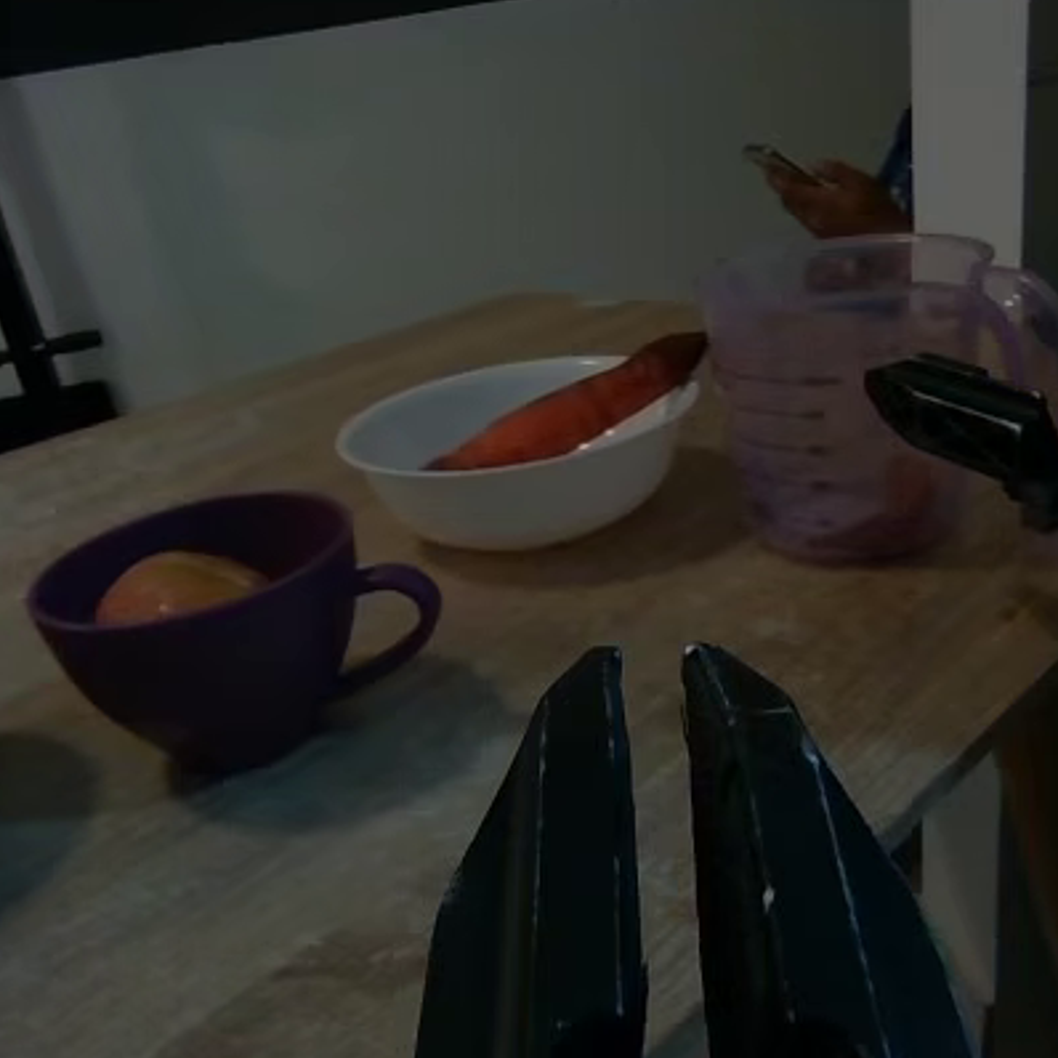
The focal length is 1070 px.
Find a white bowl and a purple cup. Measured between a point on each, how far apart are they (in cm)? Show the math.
White bowl: pixel (556, 501), depth ≈ 42.3 cm
Purple cup: pixel (227, 687), depth ≈ 30.6 cm
Gap in the image plane ≈ 11.0 cm
Depth gap = 42.3 - 30.6 = 11.7 cm
Total distance = sqrt(gap in the image plane^2 + depth gap^2) = sqrt(11.0^2 + 11.7^2) = 16.1 cm
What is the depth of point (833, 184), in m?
1.00
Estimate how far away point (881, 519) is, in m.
0.40
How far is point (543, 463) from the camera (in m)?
0.41
